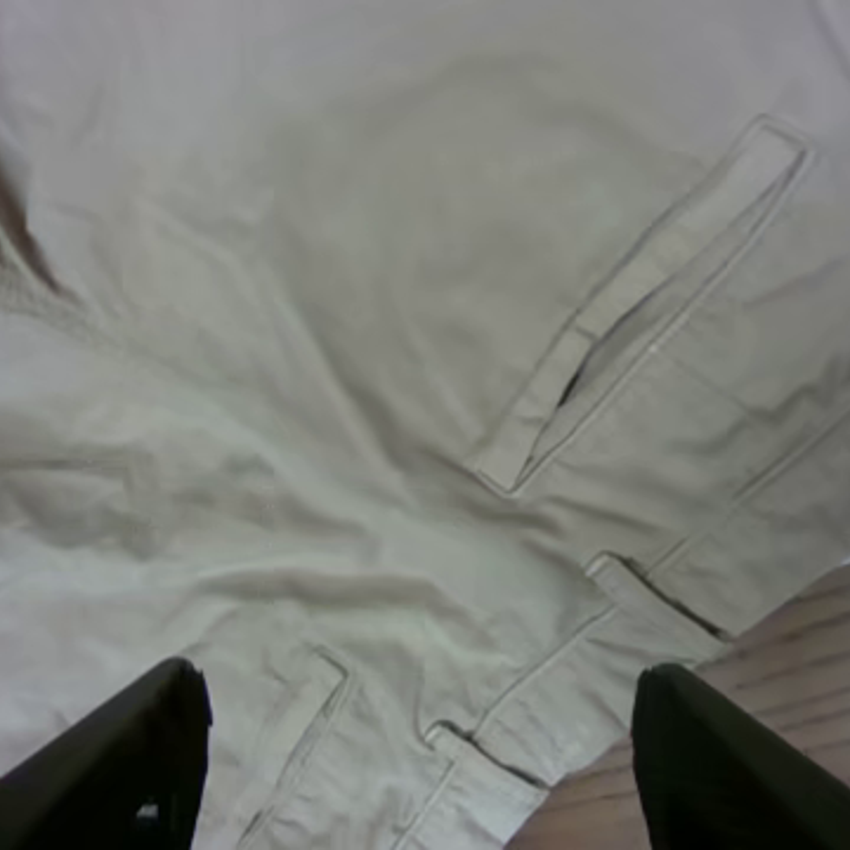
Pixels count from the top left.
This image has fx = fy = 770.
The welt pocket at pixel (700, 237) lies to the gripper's right.
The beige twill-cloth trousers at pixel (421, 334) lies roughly 21 cm from the fingertips.
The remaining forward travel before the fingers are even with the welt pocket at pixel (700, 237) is 18 cm.
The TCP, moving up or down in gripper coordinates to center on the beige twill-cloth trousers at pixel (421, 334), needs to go 2 cm down.
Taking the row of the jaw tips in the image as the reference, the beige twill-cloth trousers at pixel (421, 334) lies above it.
